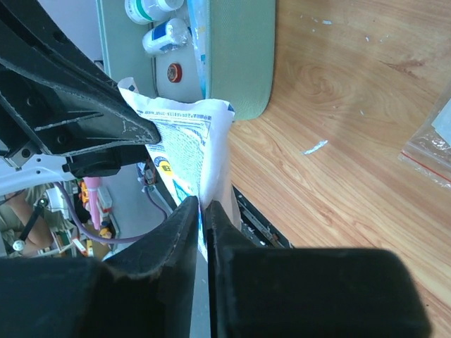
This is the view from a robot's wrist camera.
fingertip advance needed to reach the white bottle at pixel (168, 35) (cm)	28.2
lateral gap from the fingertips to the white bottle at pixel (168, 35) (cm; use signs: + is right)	-5.2
